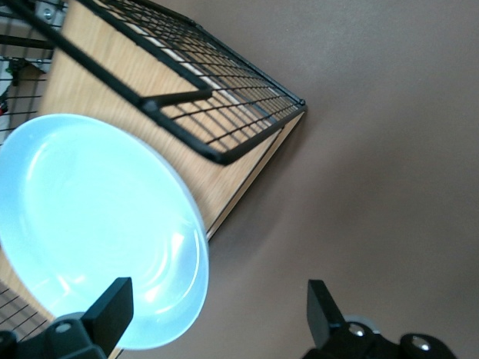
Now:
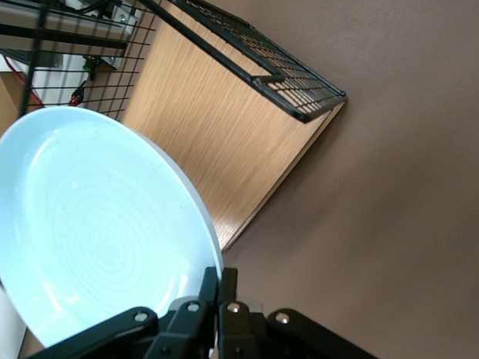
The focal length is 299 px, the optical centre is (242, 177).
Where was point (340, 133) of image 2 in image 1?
[300, 142]
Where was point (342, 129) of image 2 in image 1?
[302, 138]
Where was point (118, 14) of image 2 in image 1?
[42, 8]
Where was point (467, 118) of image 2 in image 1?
[433, 124]
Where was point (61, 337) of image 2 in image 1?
out of view
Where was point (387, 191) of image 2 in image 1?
[352, 204]
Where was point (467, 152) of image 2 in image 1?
[433, 161]
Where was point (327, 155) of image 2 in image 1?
[287, 167]
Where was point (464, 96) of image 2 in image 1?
[429, 101]
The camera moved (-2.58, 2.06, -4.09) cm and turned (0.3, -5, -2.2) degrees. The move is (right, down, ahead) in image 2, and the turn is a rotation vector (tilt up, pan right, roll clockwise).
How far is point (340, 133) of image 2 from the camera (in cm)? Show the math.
Same point in image 1: (300, 142)
Lens distortion: small
Corrected for the turn = (300, 142) rotated by (-0.3, 5, 2.2) degrees = (329, 146)
Shift in y = 146 - 133 = 13 px
Pixels from centre = 146 - 177 = -31 px
Depth = (focal length * move down - pixels from centre * move ahead) / shift = (299 * 2.06 - (-31) * (-4.09)) / 13 = (615.94 - 126.79) / 13 = 489.15 / 13 = 37.6 cm
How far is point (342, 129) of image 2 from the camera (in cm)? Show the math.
Same point in image 1: (302, 138)
Lens distortion: small
Corrected for the turn = (302, 138) rotated by (-0.3, 5, 2.2) degrees = (331, 142)
Shift in y = 142 - 129 = 13 px
Pixels from centre = 142 - 177 = -35 px
Depth = (focal length * move down - pixels from centre * move ahead) / shift = (299 * 2.06 - (-35) * (-4.09)) / 13 = (615.94 - 143.15) / 13 = 472.79 / 13 = 36.4 cm
